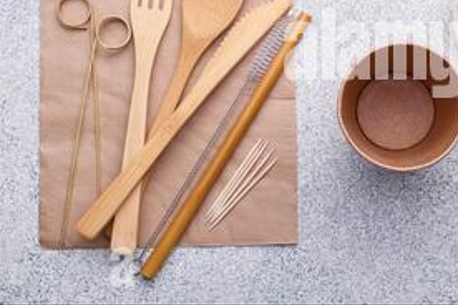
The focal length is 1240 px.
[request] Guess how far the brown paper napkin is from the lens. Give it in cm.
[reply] 80.1 cm, roughly.
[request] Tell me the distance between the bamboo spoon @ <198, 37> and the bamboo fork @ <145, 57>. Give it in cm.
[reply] approx 3.7 cm
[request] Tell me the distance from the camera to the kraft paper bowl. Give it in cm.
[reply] Looks like 79.1 cm.
